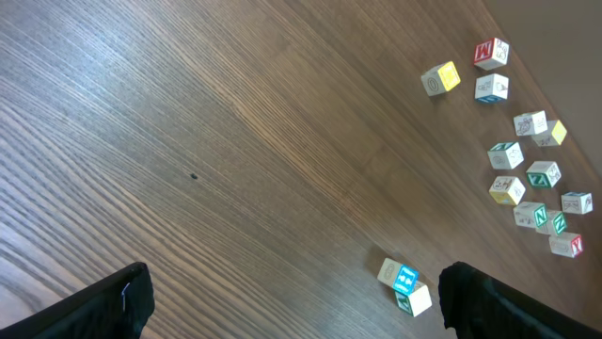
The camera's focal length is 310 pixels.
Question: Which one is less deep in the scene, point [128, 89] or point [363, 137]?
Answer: When point [128, 89] and point [363, 137] are compared by distance to the camera, the closer is point [128, 89].

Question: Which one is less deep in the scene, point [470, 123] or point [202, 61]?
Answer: When point [470, 123] and point [202, 61] are compared by distance to the camera, the closer is point [202, 61].

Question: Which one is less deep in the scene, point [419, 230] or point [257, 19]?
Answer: When point [419, 230] and point [257, 19] are compared by distance to the camera, the closer is point [257, 19].

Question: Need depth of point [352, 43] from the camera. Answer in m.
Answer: Point [352, 43] has a depth from the camera of 0.363m.

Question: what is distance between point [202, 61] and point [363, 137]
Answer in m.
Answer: distance from point [202, 61] to point [363, 137] is roughly 0.197m

